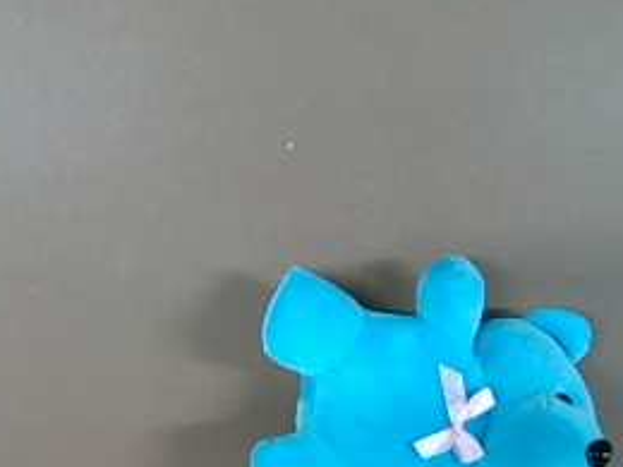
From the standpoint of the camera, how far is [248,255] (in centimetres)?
53.8

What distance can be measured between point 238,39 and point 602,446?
0.300 meters

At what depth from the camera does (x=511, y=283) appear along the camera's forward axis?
1.825 ft

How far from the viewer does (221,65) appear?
0.530 meters

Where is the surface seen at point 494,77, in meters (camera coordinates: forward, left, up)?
(0.546, -0.098, 0.084)

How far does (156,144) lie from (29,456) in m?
0.201

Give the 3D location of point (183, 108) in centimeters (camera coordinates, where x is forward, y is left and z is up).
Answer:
(52.9, 7.3, 7.0)

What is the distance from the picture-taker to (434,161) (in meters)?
0.545

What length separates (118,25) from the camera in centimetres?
52.2

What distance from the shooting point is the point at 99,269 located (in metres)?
0.530

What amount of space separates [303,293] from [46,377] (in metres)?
0.162

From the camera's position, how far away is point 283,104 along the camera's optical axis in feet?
1.755

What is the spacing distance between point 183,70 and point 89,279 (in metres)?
0.130

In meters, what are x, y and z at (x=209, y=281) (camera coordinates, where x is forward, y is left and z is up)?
(0.537, 0.060, -0.028)

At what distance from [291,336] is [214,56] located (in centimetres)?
16.2

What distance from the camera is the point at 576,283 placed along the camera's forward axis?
557mm

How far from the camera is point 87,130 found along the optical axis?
0.524 m

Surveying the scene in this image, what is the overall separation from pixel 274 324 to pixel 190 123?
124 millimetres
